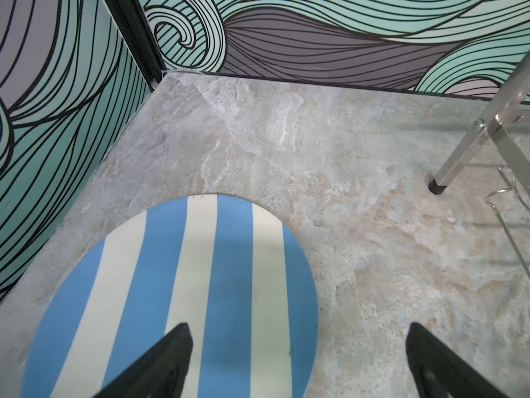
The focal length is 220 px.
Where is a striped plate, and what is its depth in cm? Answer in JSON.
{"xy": [204, 262], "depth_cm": 19.7}
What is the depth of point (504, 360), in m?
0.170
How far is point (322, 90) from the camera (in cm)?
34.5
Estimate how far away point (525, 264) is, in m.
0.211
